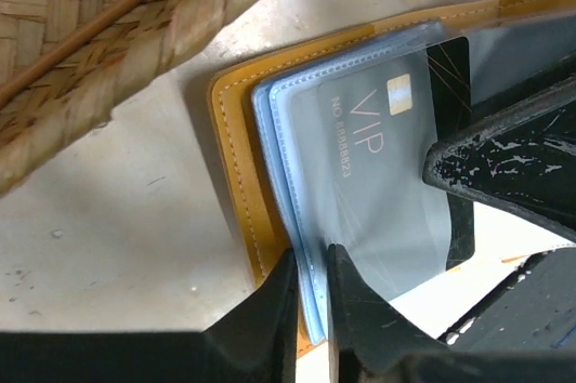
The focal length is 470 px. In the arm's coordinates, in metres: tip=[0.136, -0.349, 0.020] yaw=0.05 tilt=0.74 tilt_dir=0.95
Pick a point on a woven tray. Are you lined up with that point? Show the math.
Woven tray: at (9, 38)
Going straight down, the gripper lands at: (312, 254)
Offset right in the image ≈ -0.073 m
Offset up in the image ≈ 0.066 m
Image right, in the arm's axes = (cos(yaw), sin(yaw)) = (cos(0.05), sin(0.05)) = (0.999, 0.050)
Image up, in the arm's axes = (-sin(yaw), cos(yaw)) = (-0.050, 0.999)
Move = offset right × image right + offset up × image up = -0.073 × (0.999, 0.050) + 0.066 × (-0.050, 0.999) = (-0.076, 0.062) m
Target = tip + move = (0.136, -0.349) + (-0.076, 0.062) = (0.060, -0.287) m
Distance to move = √((-0.076)² + 0.062²) = 0.098 m
Lined up (within 0.02 m)? 0.098 ≥ 0.02, so no
